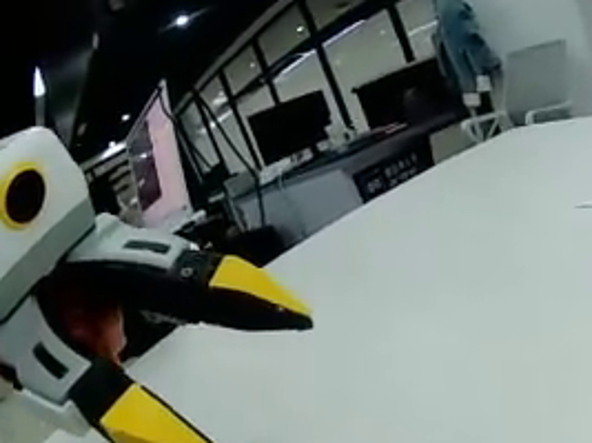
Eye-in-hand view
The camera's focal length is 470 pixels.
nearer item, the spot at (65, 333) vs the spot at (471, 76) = the spot at (65, 333)
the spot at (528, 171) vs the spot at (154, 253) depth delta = 0.389 m
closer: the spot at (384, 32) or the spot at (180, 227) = the spot at (180, 227)
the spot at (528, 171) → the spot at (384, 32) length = 3.630 m
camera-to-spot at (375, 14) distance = 3.846 m
